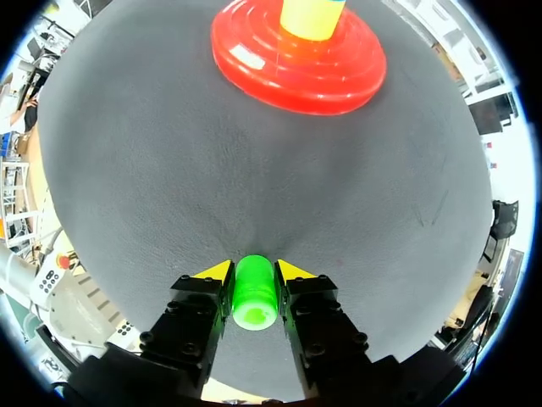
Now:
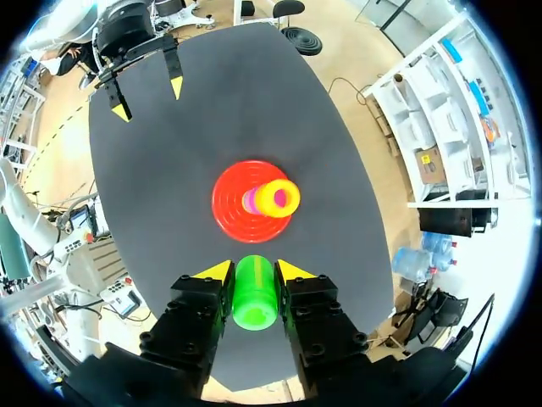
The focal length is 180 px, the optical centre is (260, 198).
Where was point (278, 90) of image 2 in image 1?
out of view
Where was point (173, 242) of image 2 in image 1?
[141, 190]
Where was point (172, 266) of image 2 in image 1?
[158, 256]
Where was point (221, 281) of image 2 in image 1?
on the gripper
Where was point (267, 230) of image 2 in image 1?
[355, 65]
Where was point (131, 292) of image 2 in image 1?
hidden
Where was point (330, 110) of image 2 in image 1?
out of view
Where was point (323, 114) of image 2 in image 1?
out of view
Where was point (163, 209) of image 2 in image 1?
[114, 131]
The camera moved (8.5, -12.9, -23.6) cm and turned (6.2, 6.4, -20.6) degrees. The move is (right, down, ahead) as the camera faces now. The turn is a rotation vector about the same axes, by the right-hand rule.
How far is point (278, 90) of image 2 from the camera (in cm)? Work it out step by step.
In image 1: out of view, so can't triangulate
Estimated depth ≈ 38.6 cm
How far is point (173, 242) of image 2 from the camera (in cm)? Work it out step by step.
In image 1: (141, 190)
Lens distortion: too large to triangulate
Estimated depth ≈ 35.6 cm
